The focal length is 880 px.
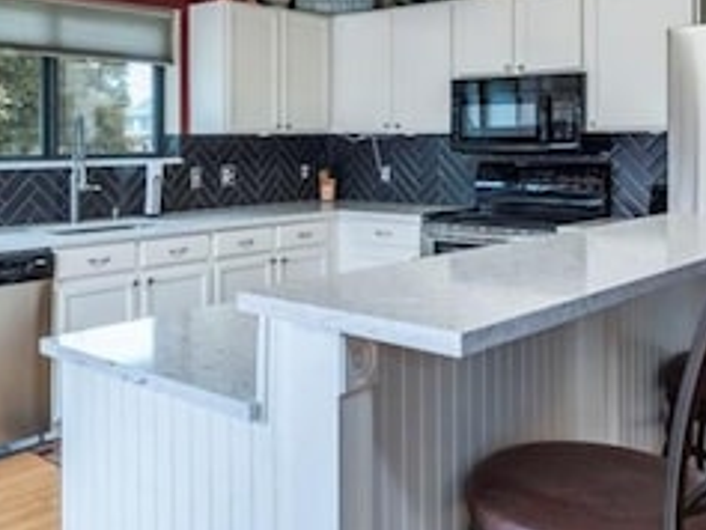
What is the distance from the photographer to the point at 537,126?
4.73 metres

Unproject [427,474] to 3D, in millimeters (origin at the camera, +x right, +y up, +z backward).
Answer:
(119, -352, -1630)

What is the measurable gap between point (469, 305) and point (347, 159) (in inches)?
184

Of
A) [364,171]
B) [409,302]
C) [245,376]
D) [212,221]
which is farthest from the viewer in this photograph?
[364,171]

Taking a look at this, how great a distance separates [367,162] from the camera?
589 cm

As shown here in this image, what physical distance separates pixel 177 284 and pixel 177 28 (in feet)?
5.12

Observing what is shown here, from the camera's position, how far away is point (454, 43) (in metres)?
4.99

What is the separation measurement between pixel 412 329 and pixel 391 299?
0.17 metres

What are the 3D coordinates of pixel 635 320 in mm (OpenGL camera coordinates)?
(676, -117, -2289)

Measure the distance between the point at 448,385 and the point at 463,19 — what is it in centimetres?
368

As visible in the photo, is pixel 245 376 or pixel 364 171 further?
pixel 364 171

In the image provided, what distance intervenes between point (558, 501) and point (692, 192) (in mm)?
2645

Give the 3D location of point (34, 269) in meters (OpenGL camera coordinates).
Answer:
(-1.37, -0.02, -3.68)

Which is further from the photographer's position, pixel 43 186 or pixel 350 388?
pixel 43 186

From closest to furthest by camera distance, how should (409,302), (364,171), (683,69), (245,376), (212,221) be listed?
(409,302) → (245,376) → (683,69) → (212,221) → (364,171)

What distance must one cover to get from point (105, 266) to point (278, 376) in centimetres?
272

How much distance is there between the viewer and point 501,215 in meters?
4.92

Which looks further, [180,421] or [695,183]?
[695,183]

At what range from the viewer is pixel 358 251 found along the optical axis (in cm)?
527

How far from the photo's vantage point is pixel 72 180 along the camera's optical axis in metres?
4.38

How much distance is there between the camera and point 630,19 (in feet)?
14.2

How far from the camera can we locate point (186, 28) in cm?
494

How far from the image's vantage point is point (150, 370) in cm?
172
